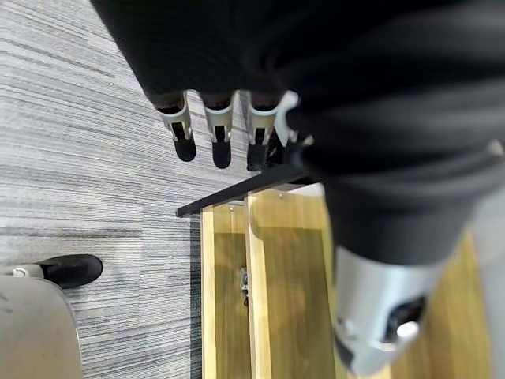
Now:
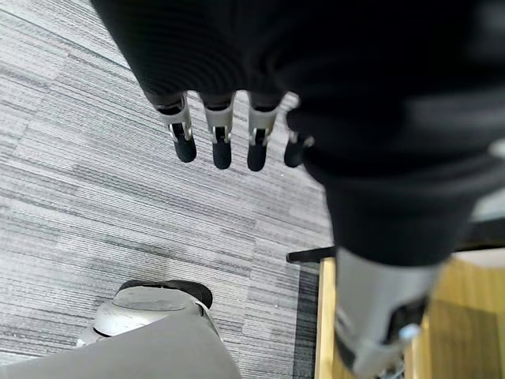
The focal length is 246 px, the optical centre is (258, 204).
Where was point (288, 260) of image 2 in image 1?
[178, 215]
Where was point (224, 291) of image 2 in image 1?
[116, 256]
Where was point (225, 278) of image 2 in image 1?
[115, 243]
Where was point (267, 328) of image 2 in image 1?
[163, 277]
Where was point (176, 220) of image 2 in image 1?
[45, 196]
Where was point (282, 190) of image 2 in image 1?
[166, 150]
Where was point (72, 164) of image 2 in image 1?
out of view
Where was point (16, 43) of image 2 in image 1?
out of view
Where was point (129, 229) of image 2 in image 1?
out of view
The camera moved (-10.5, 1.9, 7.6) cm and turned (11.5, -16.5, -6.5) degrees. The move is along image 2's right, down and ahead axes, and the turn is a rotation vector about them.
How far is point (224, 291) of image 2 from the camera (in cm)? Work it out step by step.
In image 1: (116, 256)
Lens distortion: small
Without the rotation = (116, 256) rotated by (-11.5, 16.5, 6.5) degrees = (187, 289)
Disparity in x = 187 − 224 = -37 px
Pixels from centre = 187 − 258 = -71 px
Depth = (focal length × move right − pixels from centre × move ahead) / disparity = (246 × (-10.5) − (-71) × 7.6) / (-37) = (-2583 − (-539.6)) / (-37) = -2043.4 / (-37) = 55.2 cm
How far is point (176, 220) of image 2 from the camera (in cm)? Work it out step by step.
In image 1: (45, 196)
Lens distortion: small
Without the rotation = (45, 196) rotated by (-11.5, 16.5, 6.5) degrees = (145, 226)
Disparity in x = 145 − 176 = -31 px
Pixels from centre = 145 − 258 = -113 px
Depth = (focal length × move right − pixels from centre × move ahead) / disparity = (246 × (-10.5) − (-113) × 7.6) / (-31) = (-2583 − (-858.8)) / (-31) = -1724.2 / (-31) = 55.6 cm
